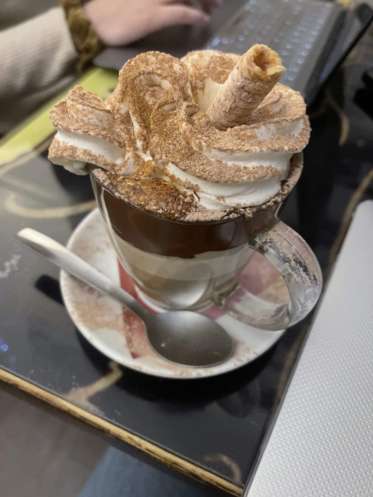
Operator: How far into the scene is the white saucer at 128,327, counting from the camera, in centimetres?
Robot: Somewhere near 23 cm.
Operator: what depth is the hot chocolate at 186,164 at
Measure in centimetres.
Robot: 17 cm.
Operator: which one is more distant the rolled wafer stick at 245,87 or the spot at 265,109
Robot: It would be the spot at 265,109.
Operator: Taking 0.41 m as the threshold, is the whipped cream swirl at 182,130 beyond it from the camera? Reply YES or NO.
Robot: NO.
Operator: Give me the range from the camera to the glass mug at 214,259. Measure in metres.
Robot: Looks like 0.20 m.
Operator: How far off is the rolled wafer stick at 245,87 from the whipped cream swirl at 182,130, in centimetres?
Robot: Approximately 3 cm.
